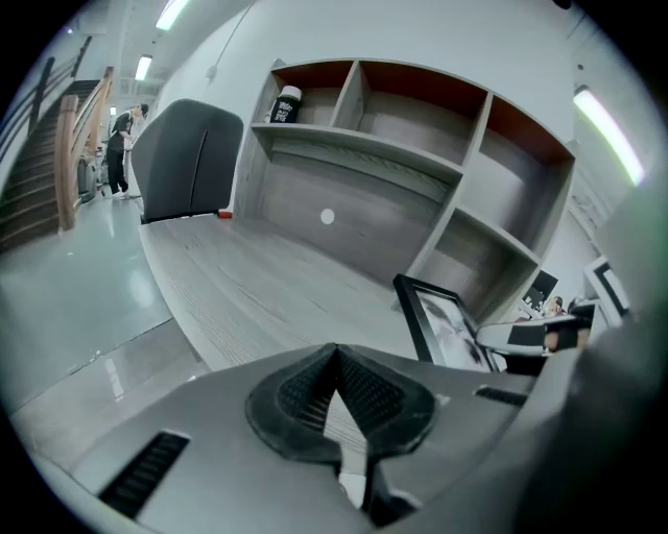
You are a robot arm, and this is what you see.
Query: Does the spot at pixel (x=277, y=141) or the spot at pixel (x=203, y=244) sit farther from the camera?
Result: The spot at pixel (x=277, y=141)
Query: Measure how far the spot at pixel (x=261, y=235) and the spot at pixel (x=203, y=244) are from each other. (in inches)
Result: ~7.4 inches
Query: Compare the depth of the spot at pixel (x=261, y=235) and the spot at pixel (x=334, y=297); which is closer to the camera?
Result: The spot at pixel (x=334, y=297)
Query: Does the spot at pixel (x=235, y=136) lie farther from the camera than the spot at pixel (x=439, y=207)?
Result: Yes
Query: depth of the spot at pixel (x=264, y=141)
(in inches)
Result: ~17.2 inches
